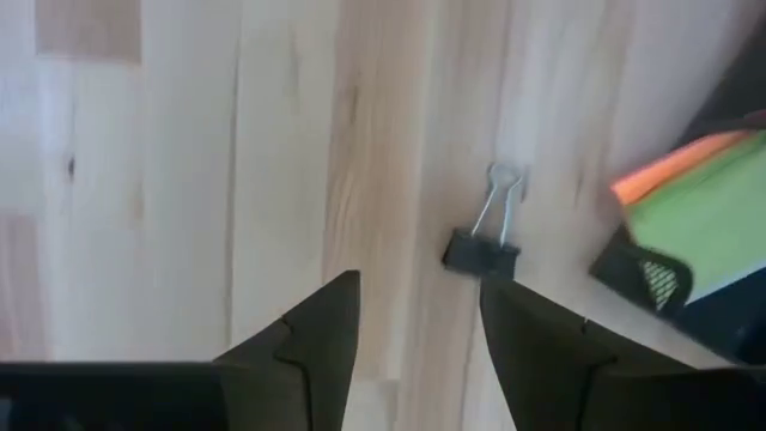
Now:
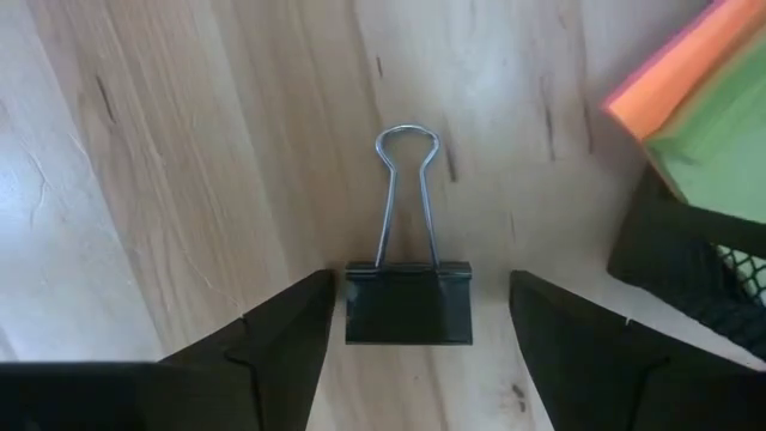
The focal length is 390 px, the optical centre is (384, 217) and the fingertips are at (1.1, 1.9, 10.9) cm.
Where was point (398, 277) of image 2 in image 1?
[480, 243]
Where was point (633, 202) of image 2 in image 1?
[611, 238]
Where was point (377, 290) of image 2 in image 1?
[471, 243]
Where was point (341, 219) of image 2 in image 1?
[458, 204]
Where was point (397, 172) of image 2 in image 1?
[496, 189]
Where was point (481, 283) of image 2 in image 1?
[522, 261]
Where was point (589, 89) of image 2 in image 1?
[604, 174]
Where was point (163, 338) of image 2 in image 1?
[326, 247]
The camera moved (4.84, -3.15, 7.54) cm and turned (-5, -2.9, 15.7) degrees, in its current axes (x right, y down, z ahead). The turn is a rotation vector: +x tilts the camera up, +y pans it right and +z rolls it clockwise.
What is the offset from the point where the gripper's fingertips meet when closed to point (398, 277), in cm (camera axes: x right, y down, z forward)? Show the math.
Same point in image 1: (480, 243)
Lens distortion: small
Without the rotation = (480, 243) rotated by (5, 2.9, -15.7) degrees = (500, 179)
Parallax in x = 500 - 398 = 102 px
Pixels from centre = 500 - 384 = 116 px
Depth = (focal length × move right - pixels from centre × move ahead) / parallax = (390 × 4.84 - 116 × 7.54) / 102 = (1887.6 - 874.64) / 102 = 1012.96 / 102 = 9.9 cm
Right of the camera = (x - centre x) × depth / focal length = (398 - 384) × 9.9 / 390 = 0.4 cm
Down from the camera = (y - centre y) × depth / focal length = (277 - 217) × 9.9 / 390 = 1.5 cm
From the fingertips = (right, down, depth) - fingertips = (0.4, 1.5, 9.9) - (1.1, 1.9, 10.9) = (-0.7, -0.4, -1.0) cm
Between the fingers? yes
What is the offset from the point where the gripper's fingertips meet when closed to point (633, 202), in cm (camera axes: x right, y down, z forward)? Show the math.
Same point in image 1: (611, 238)
Lens distortion: small
Without the rotation = (611, 238) rotated by (5, 2.9, -15.7) degrees = (632, 137)
Parallax in y = 137 - 202 = -65 px
Pixels from centre = 137 - 217 = -80 px
Depth = (focal length × move down - pixels from centre × move ahead) / parallax = (390 × (-3.15) - (-80) × 7.54) / (-65) = (-1228.5 - (-603.2)) / (-65) = -625.3 / (-65) = 9.6 cm
Right of the camera = (x - centre x) × depth / focal length = (633 - 384) × 9.6 / 390 = 6.1 cm
Down from the camera = (y - centre y) × depth / focal length = (202 - 217) × 9.6 / 390 = -0.4 cm
From the fingertips = (right, down, depth) - fingertips = (6.1, -0.4, 9.6) - (1.1, 1.9, 10.9) = (5.0, -2.3, -1.3) cm
Between the fingers? no
